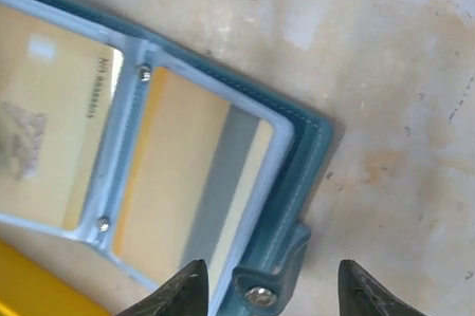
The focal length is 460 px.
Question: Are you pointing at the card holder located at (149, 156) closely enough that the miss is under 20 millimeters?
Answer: Nope.

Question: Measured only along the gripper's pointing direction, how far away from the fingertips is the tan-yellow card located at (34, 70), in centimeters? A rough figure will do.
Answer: Approx. 7 centimeters.

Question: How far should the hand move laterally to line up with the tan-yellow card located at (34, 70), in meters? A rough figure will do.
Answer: 0.09 meters to the left.

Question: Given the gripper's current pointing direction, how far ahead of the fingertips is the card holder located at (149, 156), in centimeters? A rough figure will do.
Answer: Approx. 5 centimeters.

